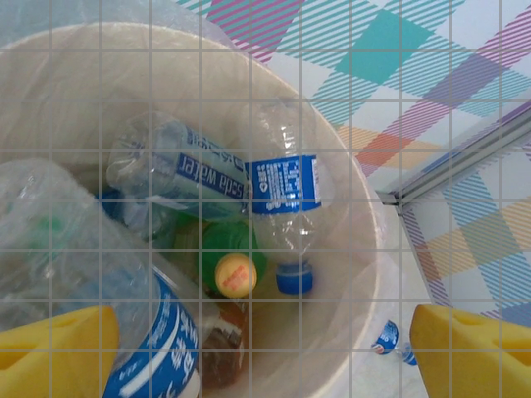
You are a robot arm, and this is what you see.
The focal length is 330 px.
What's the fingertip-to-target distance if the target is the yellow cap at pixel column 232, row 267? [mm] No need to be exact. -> 139
